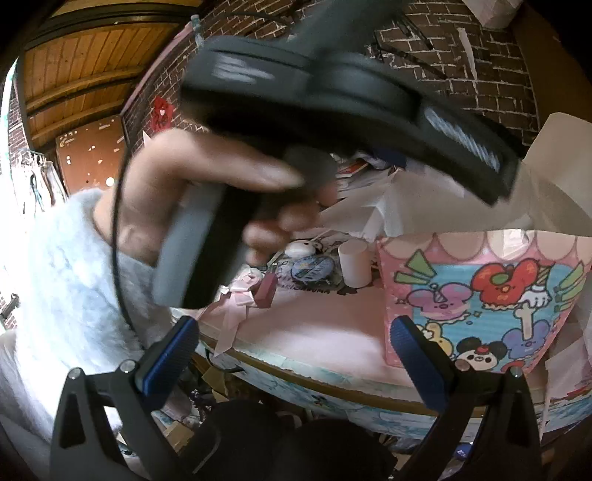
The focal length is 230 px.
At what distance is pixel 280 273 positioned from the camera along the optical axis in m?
0.38

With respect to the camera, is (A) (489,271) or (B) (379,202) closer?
(A) (489,271)

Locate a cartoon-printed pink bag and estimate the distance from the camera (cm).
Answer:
(481,296), 9.5 cm

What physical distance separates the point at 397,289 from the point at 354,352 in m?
0.11

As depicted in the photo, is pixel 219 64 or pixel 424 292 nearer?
pixel 219 64

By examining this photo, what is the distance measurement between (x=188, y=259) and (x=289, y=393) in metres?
0.28

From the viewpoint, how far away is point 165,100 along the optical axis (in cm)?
96.7

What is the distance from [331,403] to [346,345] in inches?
3.84

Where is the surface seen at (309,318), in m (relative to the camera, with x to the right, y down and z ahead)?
(0.017, 0.082, 0.270)

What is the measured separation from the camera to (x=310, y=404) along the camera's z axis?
10.91 inches

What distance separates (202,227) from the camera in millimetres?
95

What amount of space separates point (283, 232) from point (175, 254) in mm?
54

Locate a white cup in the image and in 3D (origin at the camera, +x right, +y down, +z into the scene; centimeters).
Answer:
(353, 263), at (7.3, 1.6, 27.8)

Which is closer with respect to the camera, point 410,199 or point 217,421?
point 410,199

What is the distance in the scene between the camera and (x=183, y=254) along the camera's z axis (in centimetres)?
9.9

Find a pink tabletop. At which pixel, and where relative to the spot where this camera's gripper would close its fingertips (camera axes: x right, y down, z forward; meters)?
(311, 326), offset (0.018, 0.052, 0.127)

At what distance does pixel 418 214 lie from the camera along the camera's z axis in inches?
9.00

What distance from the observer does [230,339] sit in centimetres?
27.0

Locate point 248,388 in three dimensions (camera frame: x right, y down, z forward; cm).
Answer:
(-16.8, 49.7, 70.2)

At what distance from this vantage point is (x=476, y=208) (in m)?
0.18
